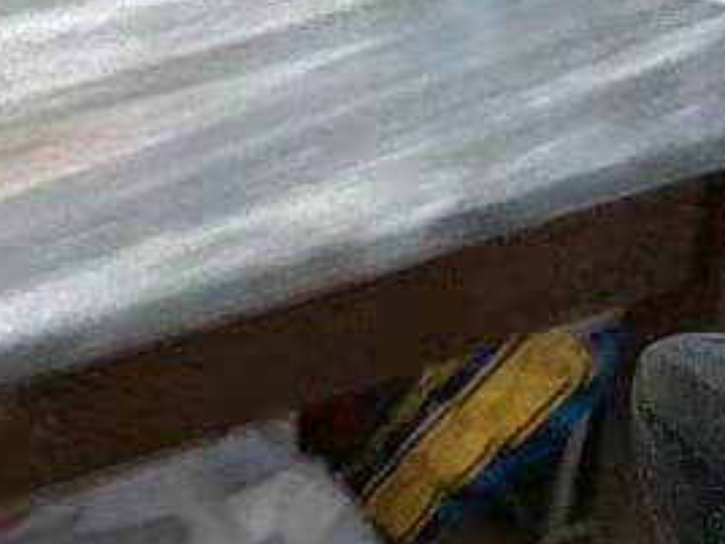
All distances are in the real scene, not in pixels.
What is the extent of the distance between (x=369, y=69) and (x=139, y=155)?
12.8 centimetres

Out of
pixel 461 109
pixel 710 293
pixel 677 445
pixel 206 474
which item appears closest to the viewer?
pixel 677 445

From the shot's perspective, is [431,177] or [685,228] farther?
[685,228]

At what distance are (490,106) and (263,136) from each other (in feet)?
0.314

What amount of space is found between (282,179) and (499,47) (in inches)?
6.56

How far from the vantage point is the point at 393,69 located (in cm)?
51.0

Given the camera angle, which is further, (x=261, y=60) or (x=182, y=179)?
(x=261, y=60)

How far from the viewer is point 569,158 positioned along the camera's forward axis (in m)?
0.424

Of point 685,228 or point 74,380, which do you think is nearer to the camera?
point 74,380

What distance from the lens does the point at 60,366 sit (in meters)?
0.338

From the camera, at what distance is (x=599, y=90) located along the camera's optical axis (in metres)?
0.481

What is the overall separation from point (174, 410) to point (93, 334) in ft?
0.250

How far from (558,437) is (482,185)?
0.549 m

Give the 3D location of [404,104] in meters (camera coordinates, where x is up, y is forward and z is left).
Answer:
(0.070, 0.471, -0.017)

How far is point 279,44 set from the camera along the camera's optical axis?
0.541 m

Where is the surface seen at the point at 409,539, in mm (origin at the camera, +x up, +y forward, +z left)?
(-246, 1028, -42)

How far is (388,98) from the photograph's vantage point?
0.478 m

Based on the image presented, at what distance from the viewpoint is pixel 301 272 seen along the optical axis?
0.370m

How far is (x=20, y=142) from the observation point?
0.449 meters

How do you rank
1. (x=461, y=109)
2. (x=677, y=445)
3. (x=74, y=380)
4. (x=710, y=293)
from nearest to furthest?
(x=677, y=445), (x=74, y=380), (x=461, y=109), (x=710, y=293)

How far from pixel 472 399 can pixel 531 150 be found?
20.41 inches

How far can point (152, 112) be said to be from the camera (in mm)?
474

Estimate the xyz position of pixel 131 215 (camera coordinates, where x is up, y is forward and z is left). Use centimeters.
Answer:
(2.1, 39.1, 8.3)
